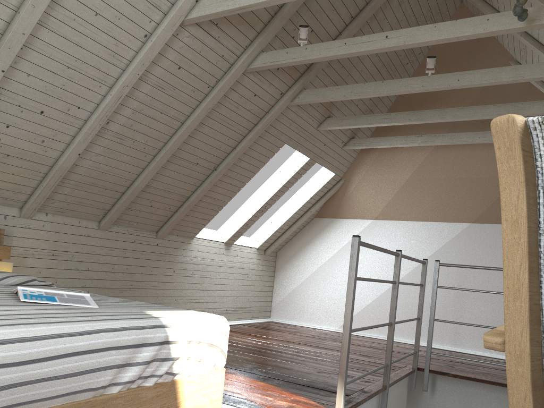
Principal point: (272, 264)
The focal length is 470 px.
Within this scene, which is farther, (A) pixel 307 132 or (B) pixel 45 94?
(A) pixel 307 132

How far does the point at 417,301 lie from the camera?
16.1 ft

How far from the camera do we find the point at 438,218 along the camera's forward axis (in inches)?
190

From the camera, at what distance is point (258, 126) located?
11.5 feet

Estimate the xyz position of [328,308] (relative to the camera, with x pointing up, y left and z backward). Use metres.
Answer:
(-0.50, -0.65, -5.39)

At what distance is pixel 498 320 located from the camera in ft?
14.8

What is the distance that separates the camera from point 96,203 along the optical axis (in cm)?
325

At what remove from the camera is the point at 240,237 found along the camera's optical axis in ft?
17.1

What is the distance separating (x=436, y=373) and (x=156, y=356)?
8.92 feet

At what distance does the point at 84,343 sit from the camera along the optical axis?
111 centimetres

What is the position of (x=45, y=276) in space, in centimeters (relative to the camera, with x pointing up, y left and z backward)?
(-8, 150, -309)

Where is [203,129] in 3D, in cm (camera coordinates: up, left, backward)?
(94, 47, -325)

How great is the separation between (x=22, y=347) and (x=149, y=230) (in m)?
2.97

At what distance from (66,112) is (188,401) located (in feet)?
6.12

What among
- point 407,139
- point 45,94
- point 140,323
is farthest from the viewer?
point 407,139

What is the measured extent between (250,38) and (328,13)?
586 mm

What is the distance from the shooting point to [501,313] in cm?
451

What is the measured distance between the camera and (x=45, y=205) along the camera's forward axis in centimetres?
300

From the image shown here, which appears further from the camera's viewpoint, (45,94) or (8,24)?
(45,94)

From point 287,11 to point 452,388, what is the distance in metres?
3.00

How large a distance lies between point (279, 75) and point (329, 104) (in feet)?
2.45

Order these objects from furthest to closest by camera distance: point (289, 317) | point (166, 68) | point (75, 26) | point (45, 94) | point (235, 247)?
point (289, 317) → point (235, 247) → point (166, 68) → point (45, 94) → point (75, 26)

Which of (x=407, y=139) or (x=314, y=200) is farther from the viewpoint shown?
(x=314, y=200)
